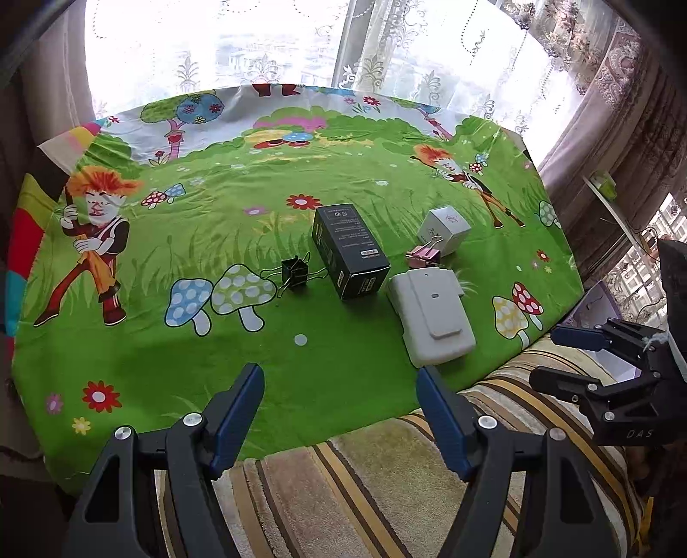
Quick check: the black box at (356, 262) wider than 2.6 cm?
yes
Of the white cube box at (445, 221) and the green cartoon cloth, which sits deeper in the scene?
the white cube box
